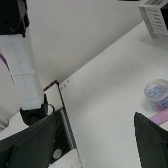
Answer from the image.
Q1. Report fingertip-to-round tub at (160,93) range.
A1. 286 millimeters

